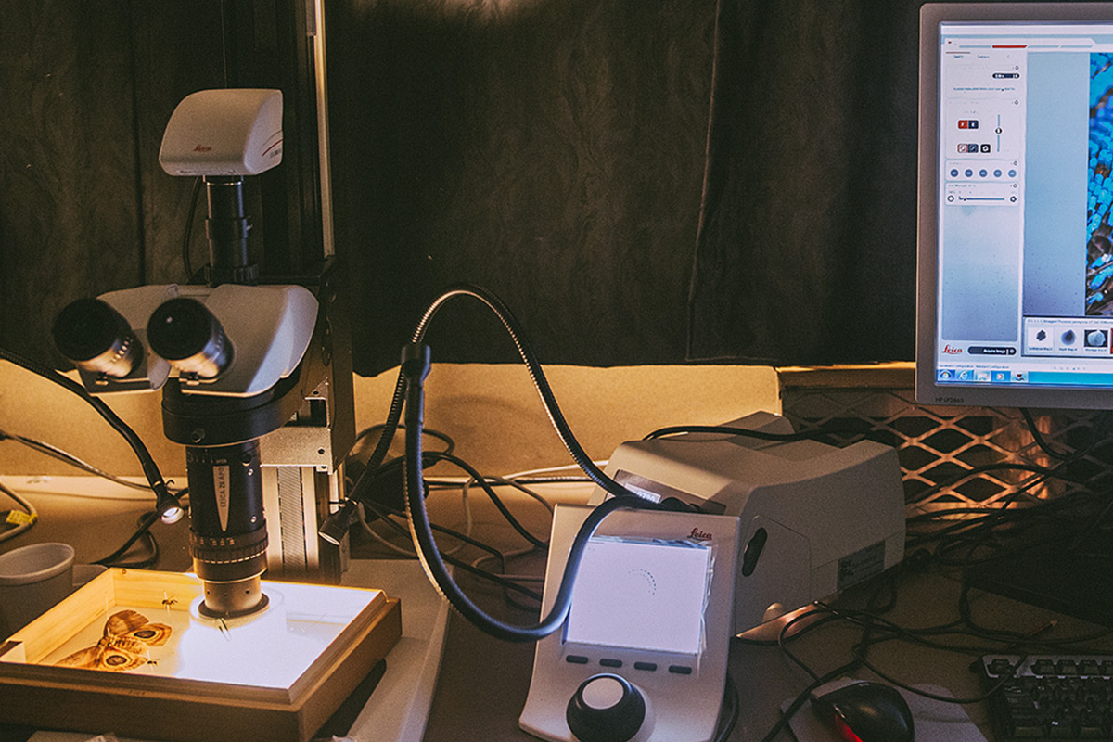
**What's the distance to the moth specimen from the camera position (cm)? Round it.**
92 cm

